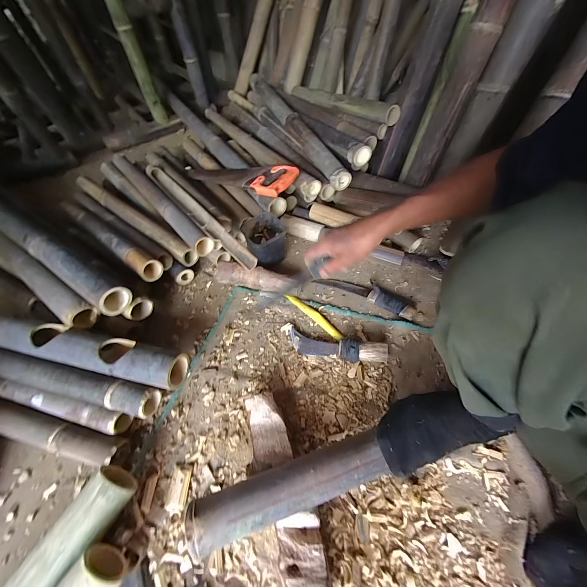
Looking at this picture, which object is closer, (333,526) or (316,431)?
(333,526)

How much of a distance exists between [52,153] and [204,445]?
1.457m

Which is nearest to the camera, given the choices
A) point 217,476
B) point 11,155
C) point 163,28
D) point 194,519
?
point 194,519

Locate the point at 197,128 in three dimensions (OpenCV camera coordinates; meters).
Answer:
(-0.405, -0.693, 1.077)

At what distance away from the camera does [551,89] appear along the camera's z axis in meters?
0.509

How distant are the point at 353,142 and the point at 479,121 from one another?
0.300 m

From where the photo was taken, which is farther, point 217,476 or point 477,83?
point 477,83

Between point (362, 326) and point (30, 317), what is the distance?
0.894 metres

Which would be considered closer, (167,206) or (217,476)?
(217,476)

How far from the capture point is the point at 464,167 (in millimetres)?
373

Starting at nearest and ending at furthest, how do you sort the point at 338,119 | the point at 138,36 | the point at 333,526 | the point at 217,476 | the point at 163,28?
the point at 333,526
the point at 217,476
the point at 338,119
the point at 163,28
the point at 138,36

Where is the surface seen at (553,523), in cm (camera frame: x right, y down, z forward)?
(43.2, 38.2, 42.6)

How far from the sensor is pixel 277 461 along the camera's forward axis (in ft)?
1.549

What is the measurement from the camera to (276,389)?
1.937ft

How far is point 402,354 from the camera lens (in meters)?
0.621

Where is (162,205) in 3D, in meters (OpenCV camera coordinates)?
(-0.402, -0.269, 0.788)

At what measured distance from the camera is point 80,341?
548 mm

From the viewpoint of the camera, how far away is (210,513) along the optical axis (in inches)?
14.64

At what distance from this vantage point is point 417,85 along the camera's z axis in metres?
0.669

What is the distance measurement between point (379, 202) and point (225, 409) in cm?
67.0

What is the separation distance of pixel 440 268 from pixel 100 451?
91.3cm

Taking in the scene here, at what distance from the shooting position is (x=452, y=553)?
0.419 metres

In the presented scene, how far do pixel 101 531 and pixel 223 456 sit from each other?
206 mm
